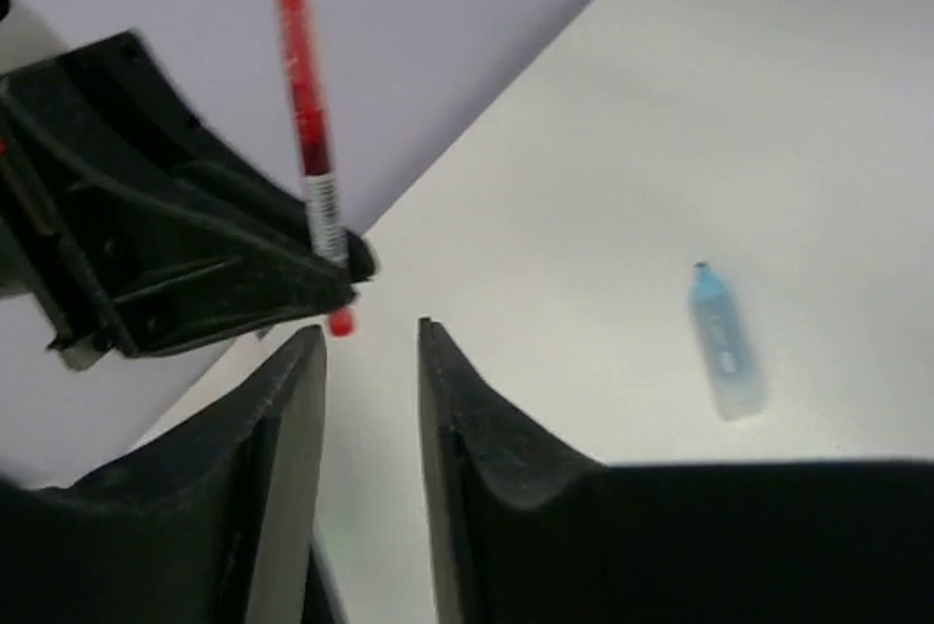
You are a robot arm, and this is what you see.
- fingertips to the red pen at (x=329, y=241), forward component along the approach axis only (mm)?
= 62
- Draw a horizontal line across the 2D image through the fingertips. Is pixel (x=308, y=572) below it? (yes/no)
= yes
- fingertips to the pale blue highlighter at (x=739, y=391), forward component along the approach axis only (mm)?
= 102
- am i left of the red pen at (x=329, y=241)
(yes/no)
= no
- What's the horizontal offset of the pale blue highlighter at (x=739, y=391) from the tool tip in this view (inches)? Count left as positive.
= -7.4
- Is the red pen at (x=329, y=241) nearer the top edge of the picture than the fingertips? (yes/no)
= yes
